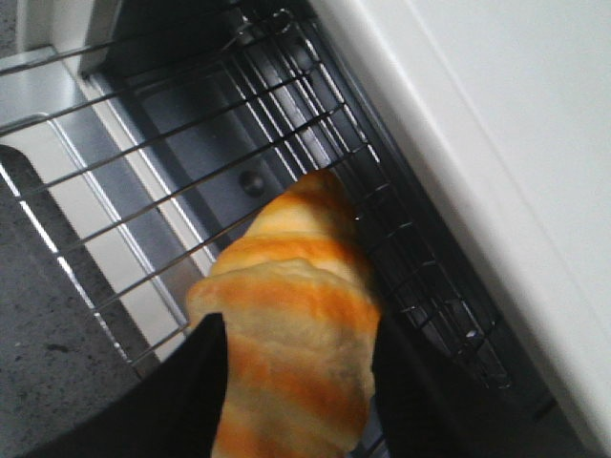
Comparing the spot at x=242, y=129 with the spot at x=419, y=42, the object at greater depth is the spot at x=242, y=129.
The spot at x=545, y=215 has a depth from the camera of 0.11 meters.
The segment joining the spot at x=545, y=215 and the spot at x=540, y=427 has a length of 0.05 meters.
